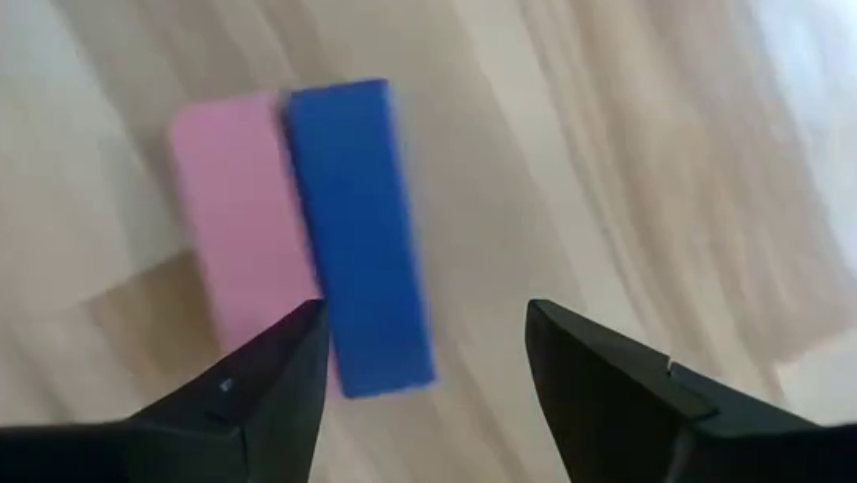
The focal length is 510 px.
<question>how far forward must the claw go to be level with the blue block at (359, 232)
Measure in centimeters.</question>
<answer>1.7 cm.</answer>
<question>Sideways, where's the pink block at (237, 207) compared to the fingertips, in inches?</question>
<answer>1.8 in left.</answer>
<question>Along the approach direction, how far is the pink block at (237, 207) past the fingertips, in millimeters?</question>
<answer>13 mm.</answer>
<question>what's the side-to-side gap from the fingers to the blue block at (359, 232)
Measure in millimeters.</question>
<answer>18 mm left.</answer>
